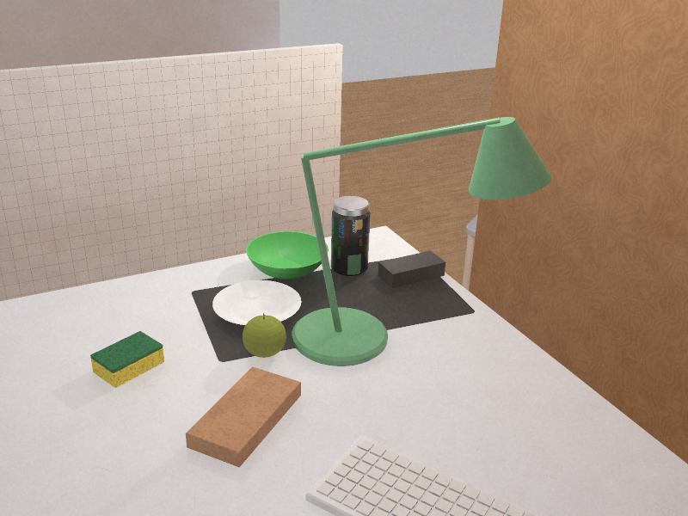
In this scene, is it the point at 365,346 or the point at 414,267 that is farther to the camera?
the point at 414,267

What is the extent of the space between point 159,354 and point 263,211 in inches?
26.75

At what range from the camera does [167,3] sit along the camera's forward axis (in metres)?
5.115

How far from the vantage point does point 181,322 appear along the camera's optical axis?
126.7 centimetres

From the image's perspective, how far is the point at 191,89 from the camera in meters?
1.565

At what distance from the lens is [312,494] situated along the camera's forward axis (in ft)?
2.976

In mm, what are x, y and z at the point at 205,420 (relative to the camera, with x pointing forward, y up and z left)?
(1006, -219, 187)

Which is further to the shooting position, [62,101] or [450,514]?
[62,101]

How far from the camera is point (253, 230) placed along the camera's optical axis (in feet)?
5.839

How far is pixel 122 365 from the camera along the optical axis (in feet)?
3.604

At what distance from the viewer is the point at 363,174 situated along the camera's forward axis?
172.32 inches

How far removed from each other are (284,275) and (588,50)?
2.255ft

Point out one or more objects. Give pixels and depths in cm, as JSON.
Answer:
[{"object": "sponge", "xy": [127, 359], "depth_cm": 111.3}, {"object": "plate", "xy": [256, 301], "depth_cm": 132.4}]

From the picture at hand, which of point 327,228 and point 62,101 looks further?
point 327,228

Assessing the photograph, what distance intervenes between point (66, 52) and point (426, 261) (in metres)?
3.759

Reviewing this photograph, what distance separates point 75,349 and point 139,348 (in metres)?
0.127

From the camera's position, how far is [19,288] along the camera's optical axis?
1580mm

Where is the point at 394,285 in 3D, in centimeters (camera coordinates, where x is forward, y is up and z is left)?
(138.6, -5.2, -9.4)
